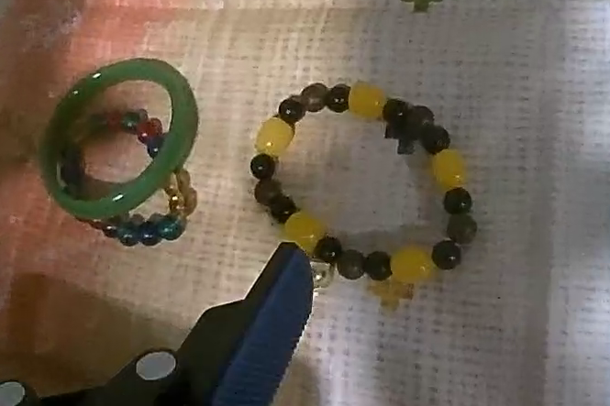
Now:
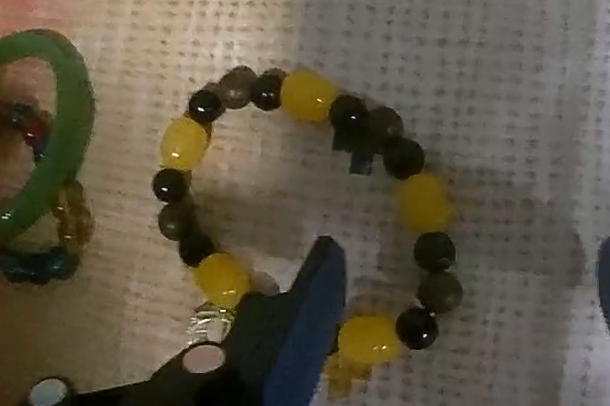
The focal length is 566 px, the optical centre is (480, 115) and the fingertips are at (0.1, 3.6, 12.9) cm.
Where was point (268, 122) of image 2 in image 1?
[337, 121]
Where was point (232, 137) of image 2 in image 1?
[310, 132]
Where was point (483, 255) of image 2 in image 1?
[490, 205]
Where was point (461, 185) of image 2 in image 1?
[473, 157]
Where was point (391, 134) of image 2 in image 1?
[425, 125]
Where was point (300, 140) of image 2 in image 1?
[360, 132]
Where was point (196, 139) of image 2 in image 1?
[284, 134]
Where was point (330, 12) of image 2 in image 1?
[380, 45]
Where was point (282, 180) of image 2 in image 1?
[347, 159]
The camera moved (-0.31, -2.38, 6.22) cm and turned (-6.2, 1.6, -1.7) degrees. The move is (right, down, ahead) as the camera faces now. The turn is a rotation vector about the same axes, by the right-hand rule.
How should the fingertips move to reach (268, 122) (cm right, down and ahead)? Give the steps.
Same point in image 1: (337, 121)
Lens distortion: small
Without the rotation = (337, 121) rotated by (6.2, -1.6, 1.7) degrees = (320, 55)
Parallax in y = 55 - 122 = -67 px
Pixels from centre = 55 - 115 = -60 px
Depth = (focal length × move down - pixels from centre × move ahead) / parallax = (566 × (-2.38) - (-60) × 6.22) / (-67) = (-1347.08 - (-373.2)) / (-67) = -973.88 / (-67) = 14.5 cm
Right of the camera ≈ -5.8 cm
Down from the camera ≈ 0.2 cm
From the fingertips = (right, down, depth) - fingertips = (-5.8, 0.2, 14.5) - (0.1, 3.6, 12.9) = (-5.9, -3.4, 1.6) cm
If I closed now, would that point be between the fingertips? no
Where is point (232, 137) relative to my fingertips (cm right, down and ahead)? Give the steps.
Same point in image 1: (310, 132)
Lens distortion: significant, but it mostly cancels in the depth
Without the rotation = (310, 132) rotated by (6.2, -1.6, 1.7) degrees = (293, 65)
Parallax in y = 65 - 137 = -72 px
Pixels from centre = 65 - 115 = -50 px
Depth = (focal length × move down - pixels from centre × move ahead) / parallax = (566 × (-2.38) - (-50) × 6.22) / (-72) = (-1347.08 - (-311)) / (-72) = -1036.08 / (-72) = 14.4 cm
Right of the camera ≈ -6.8 cm
Down from the camera ≈ 0.6 cm
From the fingertips = (right, down, depth) - fingertips = (-6.8, 0.6, 14.4) - (0.1, 3.6, 12.9) = (-6.9, -3.0, 1.5) cm
If I closed now, would that point be between the fingertips? no
